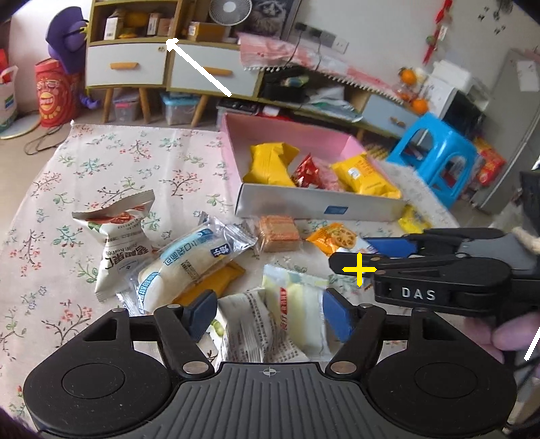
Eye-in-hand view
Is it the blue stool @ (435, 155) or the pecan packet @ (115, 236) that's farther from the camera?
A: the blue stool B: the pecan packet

A

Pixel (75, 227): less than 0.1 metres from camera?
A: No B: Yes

A

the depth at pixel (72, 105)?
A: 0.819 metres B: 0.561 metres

A

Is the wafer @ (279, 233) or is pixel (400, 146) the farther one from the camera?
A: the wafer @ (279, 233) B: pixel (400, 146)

B

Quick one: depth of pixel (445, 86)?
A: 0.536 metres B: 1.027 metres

B

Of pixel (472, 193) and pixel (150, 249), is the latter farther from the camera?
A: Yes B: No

B

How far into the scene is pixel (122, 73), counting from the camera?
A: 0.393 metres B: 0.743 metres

B

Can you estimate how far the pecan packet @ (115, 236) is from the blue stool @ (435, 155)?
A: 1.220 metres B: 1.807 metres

A

